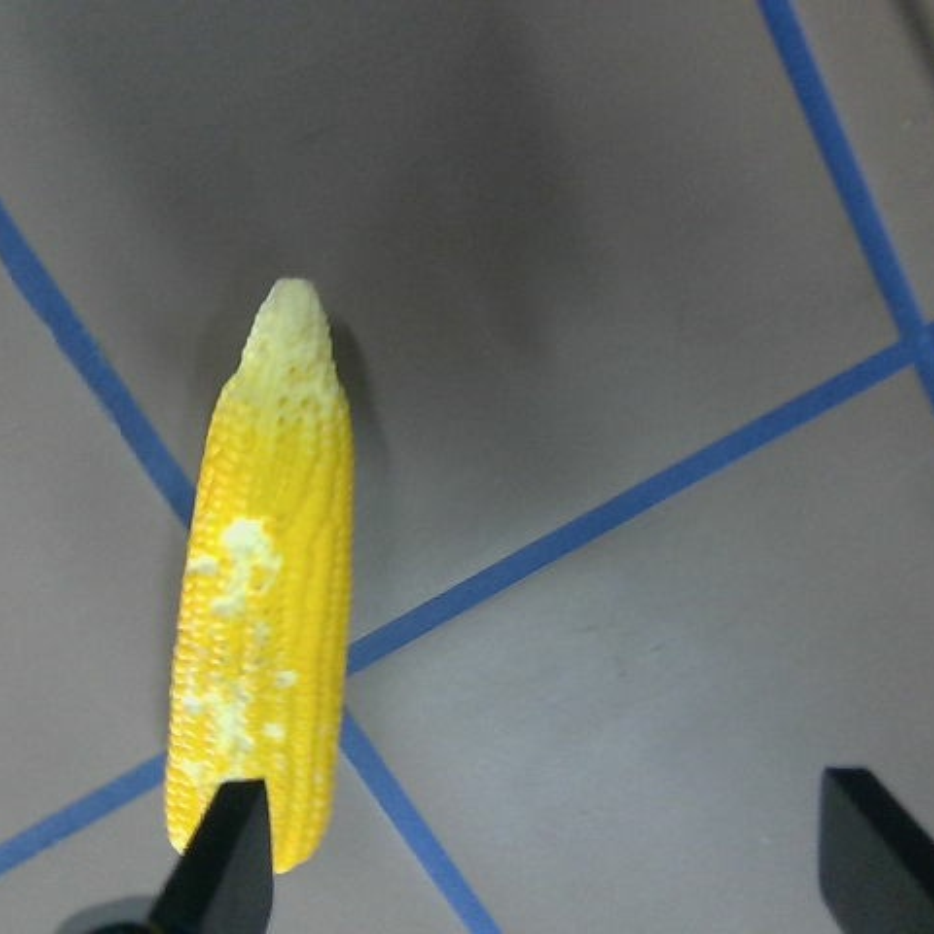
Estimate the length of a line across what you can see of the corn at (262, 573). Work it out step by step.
True size ≈ 4.9 cm
Edge pixels: (185, 566), (352, 581)
Size in the image = √((352 − 185)² + (581 − 566)²) = 168 px
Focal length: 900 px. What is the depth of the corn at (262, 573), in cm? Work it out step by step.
Depth = focal length × true size / size in the image = 900 × 4.9 / 168 = 26.2 cm
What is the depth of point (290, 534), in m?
0.256
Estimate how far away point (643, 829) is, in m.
0.345
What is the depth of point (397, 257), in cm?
28.4
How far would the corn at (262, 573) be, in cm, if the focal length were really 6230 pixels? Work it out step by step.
Depth = focal length × true size / size in the image = 6230 × 4.9 / 168 = 181.7 cm
